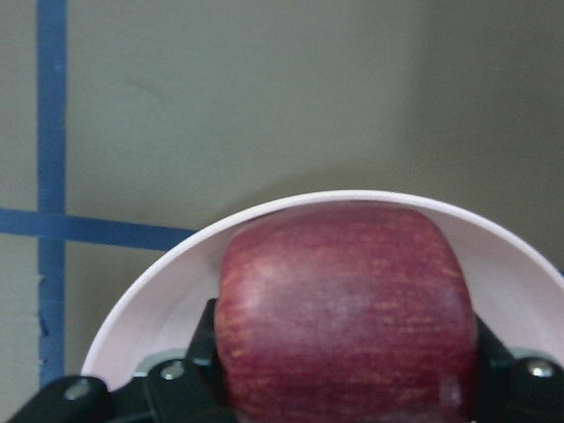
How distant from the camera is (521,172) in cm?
17.7

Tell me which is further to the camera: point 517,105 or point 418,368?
point 517,105

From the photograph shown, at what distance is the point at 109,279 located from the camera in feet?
0.61

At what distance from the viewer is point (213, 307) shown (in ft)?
0.48

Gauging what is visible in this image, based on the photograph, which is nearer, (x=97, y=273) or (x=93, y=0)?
(x=93, y=0)

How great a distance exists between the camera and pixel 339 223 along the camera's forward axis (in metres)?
0.13

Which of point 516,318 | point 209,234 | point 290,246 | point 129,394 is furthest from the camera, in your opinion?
point 516,318

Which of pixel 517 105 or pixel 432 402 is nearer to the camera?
pixel 432 402

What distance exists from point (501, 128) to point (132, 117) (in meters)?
0.14

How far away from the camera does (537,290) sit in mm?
165

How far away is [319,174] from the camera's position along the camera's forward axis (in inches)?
6.88

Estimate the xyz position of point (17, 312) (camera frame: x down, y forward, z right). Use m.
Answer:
(0.039, 0.188, -0.102)

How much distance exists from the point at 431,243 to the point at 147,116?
106mm

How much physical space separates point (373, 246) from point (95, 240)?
0.11 m

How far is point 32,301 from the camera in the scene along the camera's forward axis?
18.7 cm

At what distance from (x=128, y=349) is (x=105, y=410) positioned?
0.07 m

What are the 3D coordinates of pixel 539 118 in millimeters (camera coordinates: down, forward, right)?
(-35, 172, 96)

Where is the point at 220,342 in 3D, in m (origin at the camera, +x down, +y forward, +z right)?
(0.034, 0.123, -0.016)

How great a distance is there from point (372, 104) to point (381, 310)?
8.2cm

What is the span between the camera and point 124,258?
18.3 cm

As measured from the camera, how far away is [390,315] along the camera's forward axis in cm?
11.7

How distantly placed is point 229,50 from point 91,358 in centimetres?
11.5

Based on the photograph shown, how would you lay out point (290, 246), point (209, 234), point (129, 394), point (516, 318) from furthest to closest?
1. point (516, 318)
2. point (209, 234)
3. point (290, 246)
4. point (129, 394)
